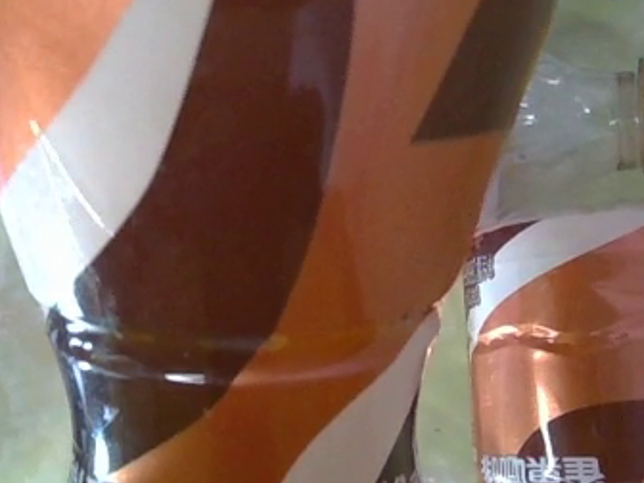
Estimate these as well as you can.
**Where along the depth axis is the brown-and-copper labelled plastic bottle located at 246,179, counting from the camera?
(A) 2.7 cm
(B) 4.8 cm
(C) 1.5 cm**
(B)

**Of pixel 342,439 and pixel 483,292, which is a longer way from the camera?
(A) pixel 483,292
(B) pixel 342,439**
(A)

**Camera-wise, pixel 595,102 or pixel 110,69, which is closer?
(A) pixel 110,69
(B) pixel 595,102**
(A)

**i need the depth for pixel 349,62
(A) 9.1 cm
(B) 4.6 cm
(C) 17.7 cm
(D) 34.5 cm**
(B)

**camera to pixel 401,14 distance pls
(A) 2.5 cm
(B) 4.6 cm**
(B)

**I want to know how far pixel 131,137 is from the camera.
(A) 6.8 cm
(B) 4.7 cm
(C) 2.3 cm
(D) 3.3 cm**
(B)

